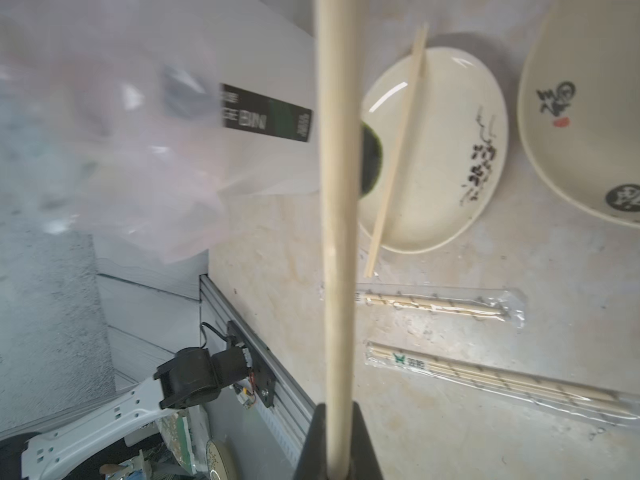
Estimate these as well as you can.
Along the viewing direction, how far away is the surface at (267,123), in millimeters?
about 222 millimeters

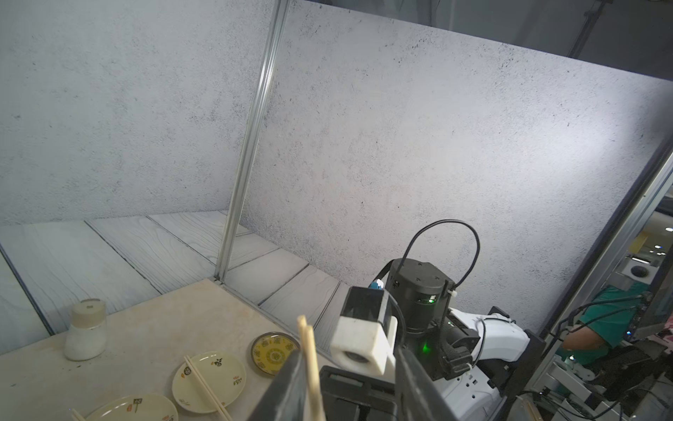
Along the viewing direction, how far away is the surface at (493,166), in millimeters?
about 595 millimeters

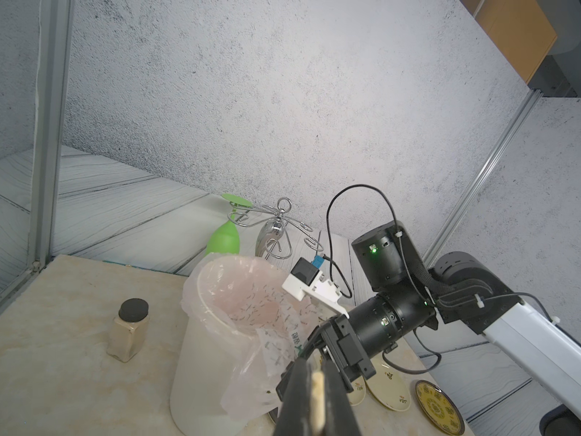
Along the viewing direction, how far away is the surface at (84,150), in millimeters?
about 576 millimeters

